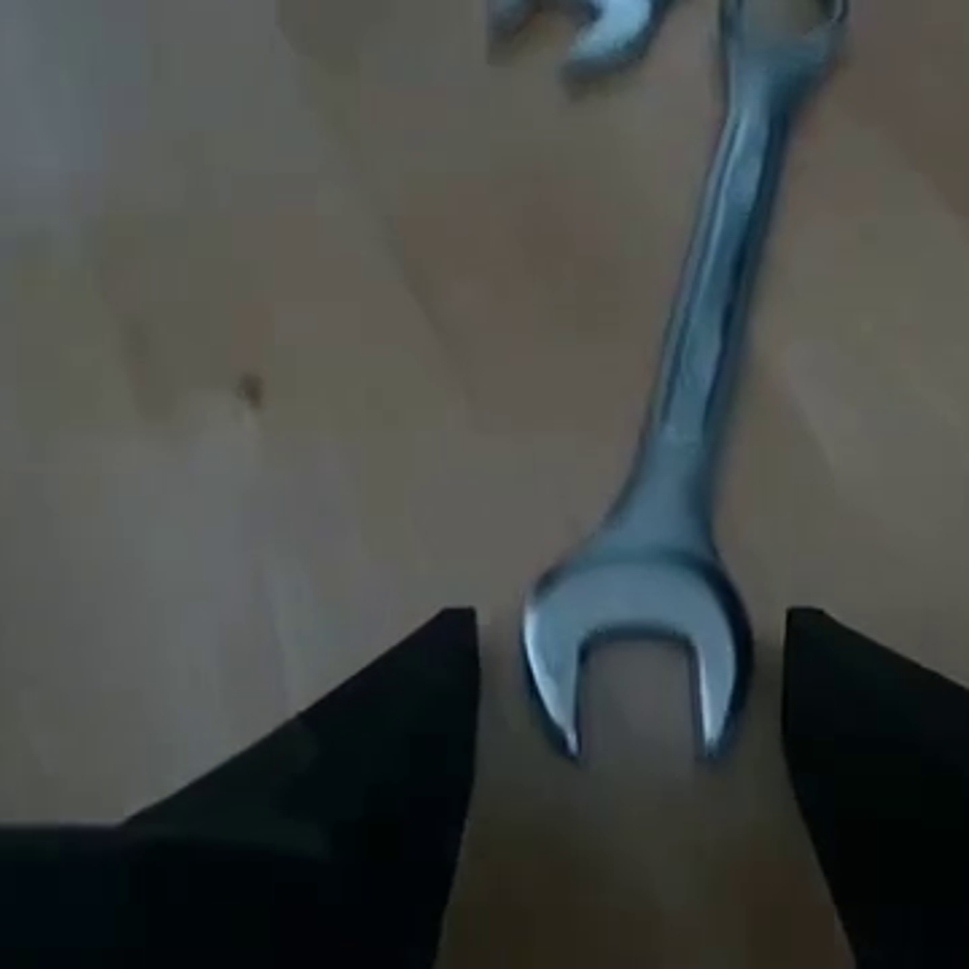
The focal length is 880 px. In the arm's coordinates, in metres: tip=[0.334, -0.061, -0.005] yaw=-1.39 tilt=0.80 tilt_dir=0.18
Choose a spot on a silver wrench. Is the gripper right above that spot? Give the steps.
Silver wrench: at (690, 405)
Going straight down, the gripper lands at: (621, 649)
Error right in the image ≈ 0.012 m
Error up in the image ≈ 0.035 m
Image right, in the arm's axes = (cos(yaw), sin(yaw)) = (cos(-1.39), sin(-1.39)) = (0.180, -0.984)
Image up, in the arm's axes = (-sin(yaw), cos(yaw)) = (0.984, 0.180)
Move = error right × image right + error up × image up = 0.012 × (0.180, -0.984) + 0.035 × (0.984, 0.180) = (0.037, -0.006) m
New position = tip + move = (0.334, -0.061) + (0.037, -0.006) = (0.371, -0.067) m
Length of the move = √(0.037² + (-0.006)²) = 0.037 m
Lined up (within 0.02 m)? 0.037 ≥ 0.02, so no
